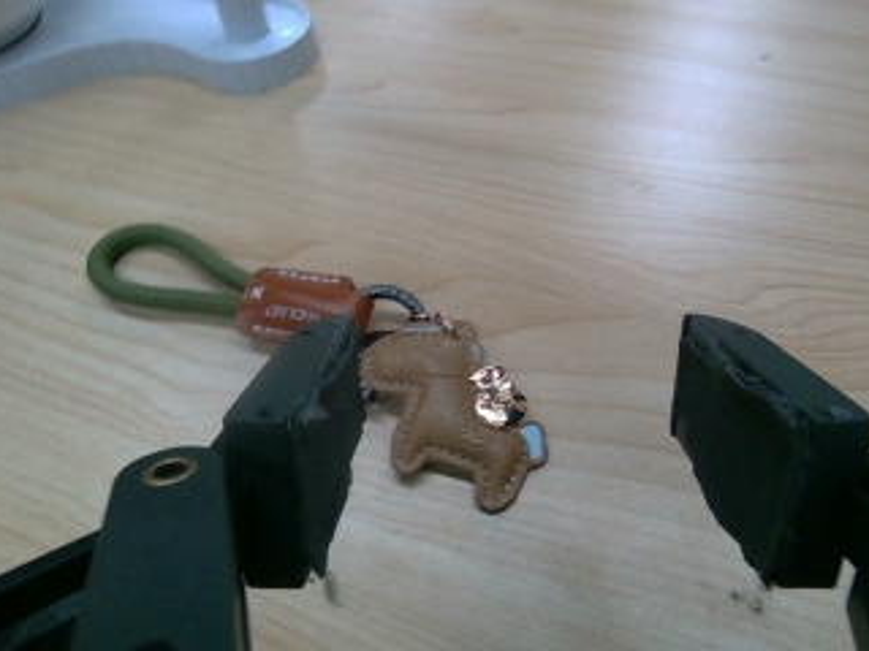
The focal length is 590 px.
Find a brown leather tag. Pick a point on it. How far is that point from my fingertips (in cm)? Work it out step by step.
Where the fingertips would meet: at (518, 359), depth ≈ 11.2 cm
Brown leather tag: at (291, 297), depth ≈ 17.7 cm
Forward = object depth − fingertip depth = 17.7 − 11.2 = 6.5 cm
Right of the fingertips ≈ -6.2 cm
Down from the fingertips ≈ -1.5 cm
Straight-line distance = √(forward² + right² + down²) = √(6.5² + (-6.2)² + (-1.5)²) = 9.1 cm
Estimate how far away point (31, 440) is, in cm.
16.6
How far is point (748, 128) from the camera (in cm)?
24.1
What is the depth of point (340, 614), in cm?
13.9
